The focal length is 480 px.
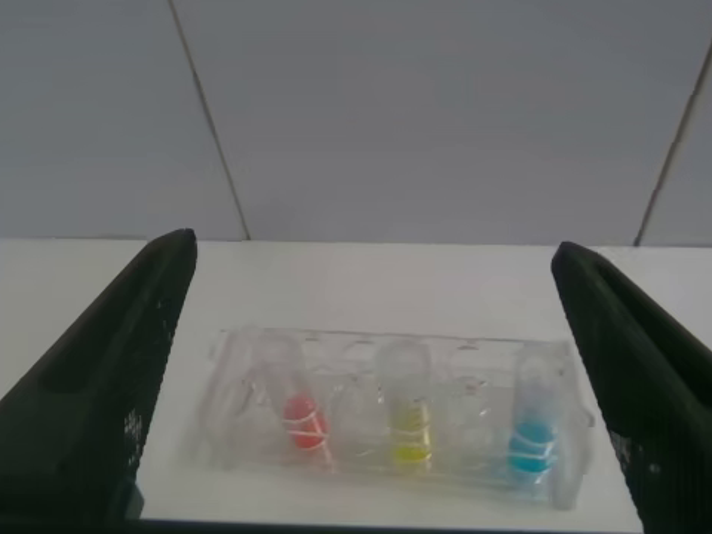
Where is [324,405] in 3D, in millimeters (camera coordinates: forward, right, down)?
(372, -25, 107)

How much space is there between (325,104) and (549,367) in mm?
284

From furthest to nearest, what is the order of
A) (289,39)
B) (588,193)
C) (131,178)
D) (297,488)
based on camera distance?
(131,178)
(588,193)
(289,39)
(297,488)

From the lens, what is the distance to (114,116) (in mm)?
451

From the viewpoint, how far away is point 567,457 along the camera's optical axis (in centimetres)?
33.5

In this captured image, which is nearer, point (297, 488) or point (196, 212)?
point (297, 488)

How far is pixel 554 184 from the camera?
1.454 ft

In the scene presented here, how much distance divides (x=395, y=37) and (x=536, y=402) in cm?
28.7

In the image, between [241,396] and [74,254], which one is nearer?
[241,396]

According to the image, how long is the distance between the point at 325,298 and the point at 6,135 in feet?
1.23

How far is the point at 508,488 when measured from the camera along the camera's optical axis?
1.076 feet

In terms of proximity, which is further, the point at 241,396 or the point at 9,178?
the point at 9,178

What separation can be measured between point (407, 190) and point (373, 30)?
149mm

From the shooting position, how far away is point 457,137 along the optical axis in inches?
16.70

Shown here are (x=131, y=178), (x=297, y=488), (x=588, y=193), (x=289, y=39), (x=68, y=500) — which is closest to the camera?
(x=68, y=500)

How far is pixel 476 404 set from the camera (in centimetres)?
35.2

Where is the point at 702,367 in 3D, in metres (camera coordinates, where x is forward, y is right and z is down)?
(0.082, 0.058, 0.017)

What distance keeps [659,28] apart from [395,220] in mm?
256

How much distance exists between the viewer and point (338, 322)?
445mm

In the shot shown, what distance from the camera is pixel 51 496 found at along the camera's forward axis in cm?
6.1

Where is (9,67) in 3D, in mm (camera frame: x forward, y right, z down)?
(430, -322, -186)

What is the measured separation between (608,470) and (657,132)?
0.27m

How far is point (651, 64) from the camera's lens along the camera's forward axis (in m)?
0.36
